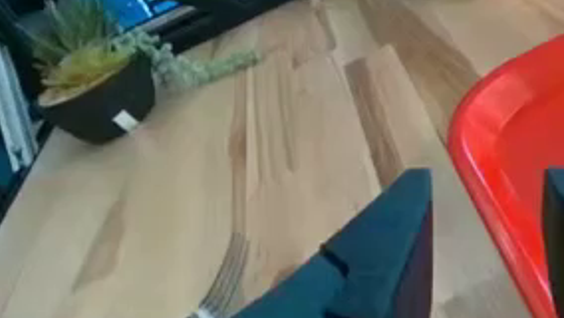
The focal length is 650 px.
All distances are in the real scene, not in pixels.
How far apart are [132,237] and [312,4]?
1.078 ft

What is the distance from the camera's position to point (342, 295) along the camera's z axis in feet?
0.21

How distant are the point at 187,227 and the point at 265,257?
3.47 inches

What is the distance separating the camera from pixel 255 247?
0.41 meters

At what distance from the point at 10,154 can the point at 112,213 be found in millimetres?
226

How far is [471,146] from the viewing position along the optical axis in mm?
342

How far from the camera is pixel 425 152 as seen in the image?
0.39 metres

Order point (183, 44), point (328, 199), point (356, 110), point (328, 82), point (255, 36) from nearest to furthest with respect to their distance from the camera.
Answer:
point (328, 199) → point (356, 110) → point (328, 82) → point (255, 36) → point (183, 44)

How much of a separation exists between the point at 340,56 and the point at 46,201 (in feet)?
0.91

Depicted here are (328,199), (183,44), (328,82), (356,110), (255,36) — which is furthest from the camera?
(183,44)

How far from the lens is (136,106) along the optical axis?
2.114ft

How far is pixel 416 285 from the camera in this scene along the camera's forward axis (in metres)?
0.07

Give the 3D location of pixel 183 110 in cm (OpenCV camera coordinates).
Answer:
(-8.7, -4.6, 62.9)

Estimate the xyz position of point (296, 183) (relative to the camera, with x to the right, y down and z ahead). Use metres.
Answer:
(0.011, 0.016, 0.437)

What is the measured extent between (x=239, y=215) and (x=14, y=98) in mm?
385

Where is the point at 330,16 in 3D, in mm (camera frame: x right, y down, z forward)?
(48, -143, 645)

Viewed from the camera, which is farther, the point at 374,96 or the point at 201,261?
the point at 374,96

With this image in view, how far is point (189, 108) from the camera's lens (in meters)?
0.63

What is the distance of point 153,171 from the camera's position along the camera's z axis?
0.56 metres

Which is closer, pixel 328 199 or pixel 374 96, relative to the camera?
pixel 328 199

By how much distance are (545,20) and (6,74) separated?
21.76 inches

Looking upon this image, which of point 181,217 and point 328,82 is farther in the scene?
point 328,82

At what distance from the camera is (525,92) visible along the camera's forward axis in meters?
0.37
